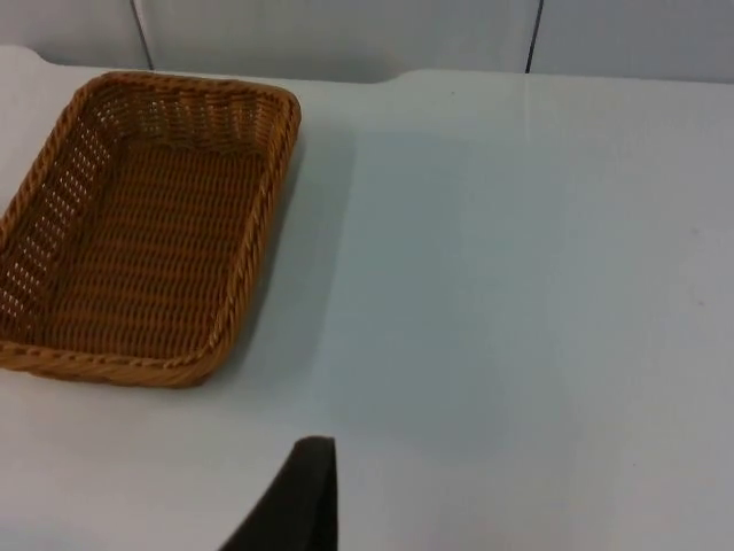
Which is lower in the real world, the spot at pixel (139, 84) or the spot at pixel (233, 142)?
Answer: The spot at pixel (233, 142)
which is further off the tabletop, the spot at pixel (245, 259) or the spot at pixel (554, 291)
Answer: The spot at pixel (245, 259)
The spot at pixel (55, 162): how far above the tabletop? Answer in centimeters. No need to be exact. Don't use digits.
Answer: Five centimetres
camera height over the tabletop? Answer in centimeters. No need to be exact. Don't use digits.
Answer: Forty-four centimetres
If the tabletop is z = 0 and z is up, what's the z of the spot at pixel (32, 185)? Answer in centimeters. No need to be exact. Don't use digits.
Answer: Five centimetres
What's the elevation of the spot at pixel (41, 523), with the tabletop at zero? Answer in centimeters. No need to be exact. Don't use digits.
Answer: Zero centimetres
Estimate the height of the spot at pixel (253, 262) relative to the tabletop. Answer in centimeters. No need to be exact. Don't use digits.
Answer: Six centimetres
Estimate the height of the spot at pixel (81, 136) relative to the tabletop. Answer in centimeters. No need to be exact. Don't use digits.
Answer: Four centimetres
